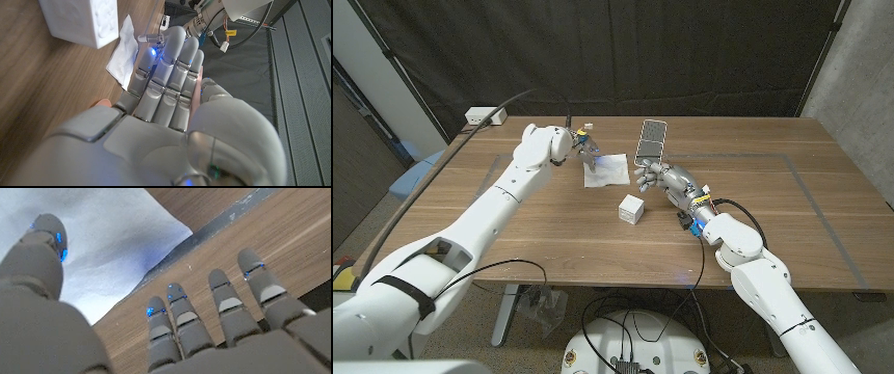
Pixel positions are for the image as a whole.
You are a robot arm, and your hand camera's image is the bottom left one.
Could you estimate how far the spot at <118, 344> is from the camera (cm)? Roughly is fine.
32 cm.
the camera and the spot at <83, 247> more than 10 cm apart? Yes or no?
yes
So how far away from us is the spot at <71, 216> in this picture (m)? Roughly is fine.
Depth: 0.17 m.
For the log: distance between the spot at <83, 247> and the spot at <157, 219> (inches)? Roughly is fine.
2 in or so.
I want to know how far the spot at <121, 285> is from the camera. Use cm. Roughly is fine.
I'd estimate 23 cm.
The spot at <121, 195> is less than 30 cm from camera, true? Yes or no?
yes
